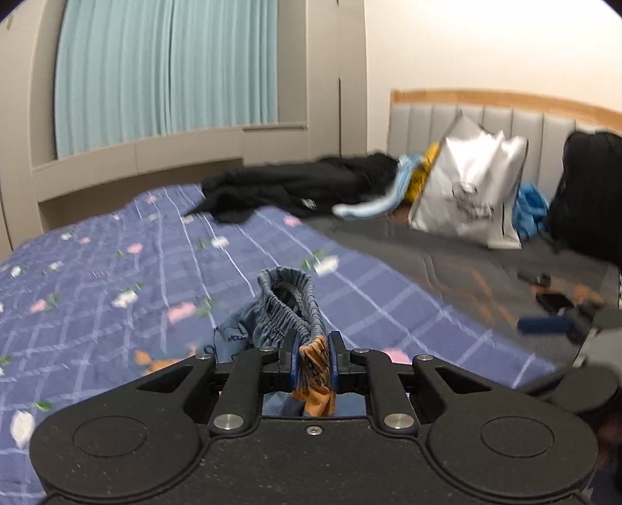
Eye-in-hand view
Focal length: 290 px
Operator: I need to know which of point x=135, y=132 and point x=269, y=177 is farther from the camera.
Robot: point x=135, y=132
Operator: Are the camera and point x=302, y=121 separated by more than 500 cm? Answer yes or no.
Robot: no
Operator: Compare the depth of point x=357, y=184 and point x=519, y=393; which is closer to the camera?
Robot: point x=519, y=393
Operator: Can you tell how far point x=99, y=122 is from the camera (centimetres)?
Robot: 143 cm
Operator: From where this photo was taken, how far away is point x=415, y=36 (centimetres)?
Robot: 136 cm
